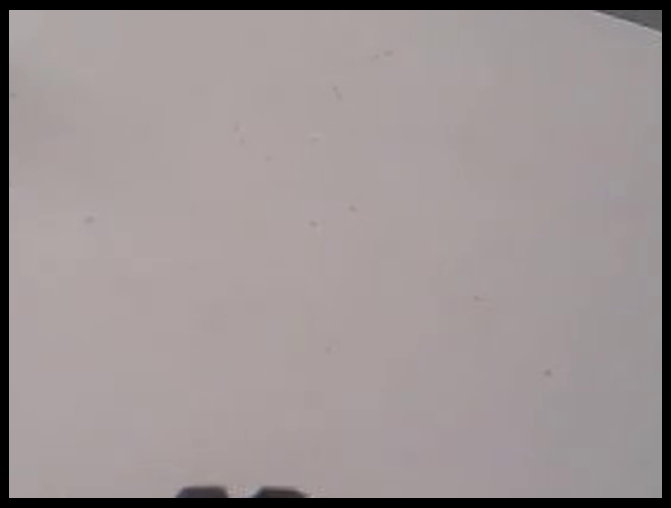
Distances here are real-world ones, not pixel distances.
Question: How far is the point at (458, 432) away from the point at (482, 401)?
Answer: Measured in 3D, the distance from the point at (458, 432) to the point at (482, 401) is 2.0 cm.

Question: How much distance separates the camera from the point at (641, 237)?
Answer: The picture puts the point at (641, 237) at a depth of 53.0 cm.

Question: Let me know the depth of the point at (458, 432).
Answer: The camera is separated from the point at (458, 432) by 42.3 cm.

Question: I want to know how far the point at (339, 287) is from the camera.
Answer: By my estimate, the point at (339, 287) is 47.1 cm from the camera.

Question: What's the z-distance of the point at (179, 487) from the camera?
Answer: Along the camera's viewing axis, the point at (179, 487) is 38.5 cm out.

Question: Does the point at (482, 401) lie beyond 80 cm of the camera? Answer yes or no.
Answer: No

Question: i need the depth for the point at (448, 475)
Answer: The point at (448, 475) lies at roughly 40.8 cm from the camera.

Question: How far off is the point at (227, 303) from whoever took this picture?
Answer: From the viewpoint of this photo, the point at (227, 303) is 45.3 cm away.

